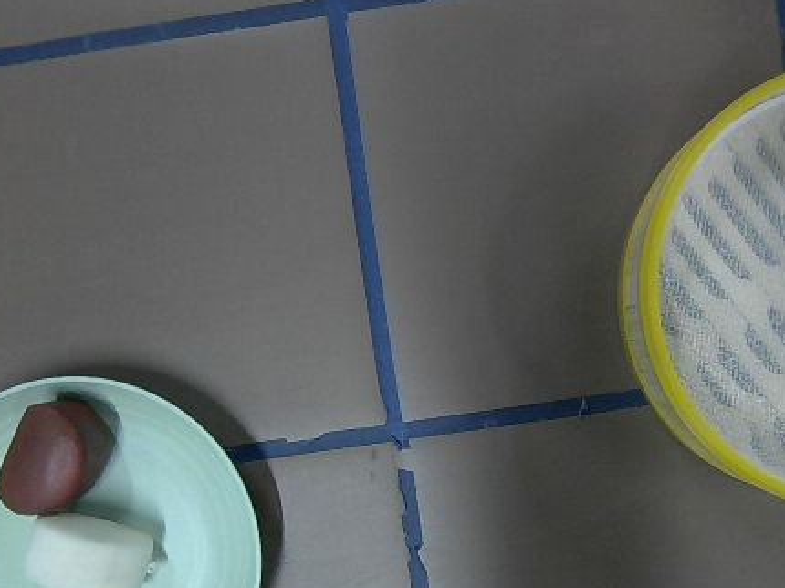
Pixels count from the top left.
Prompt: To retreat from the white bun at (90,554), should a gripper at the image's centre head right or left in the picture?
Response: right

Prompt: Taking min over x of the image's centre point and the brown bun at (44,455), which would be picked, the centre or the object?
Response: the object

